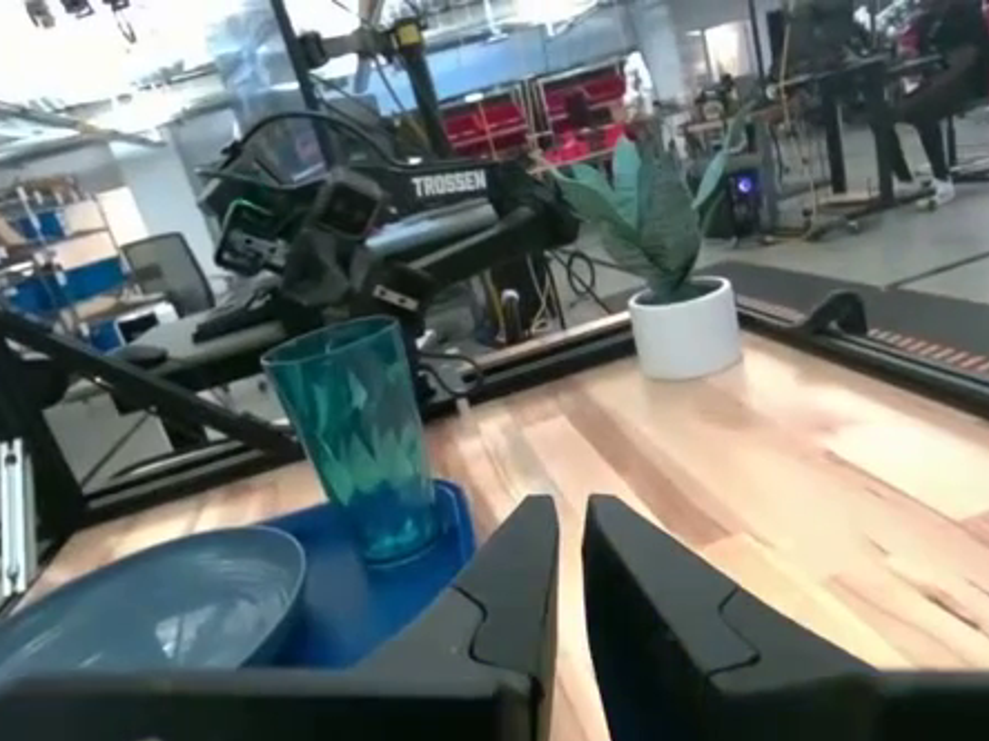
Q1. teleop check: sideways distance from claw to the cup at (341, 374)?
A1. Left 10.7 centimeters

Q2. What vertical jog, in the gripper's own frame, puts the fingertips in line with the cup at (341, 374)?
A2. Down 8.1 centimeters

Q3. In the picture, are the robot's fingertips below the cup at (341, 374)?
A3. Yes

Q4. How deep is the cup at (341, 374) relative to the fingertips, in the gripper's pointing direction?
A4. Approx. 31.9 centimeters

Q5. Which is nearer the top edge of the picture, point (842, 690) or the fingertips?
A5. The fingertips

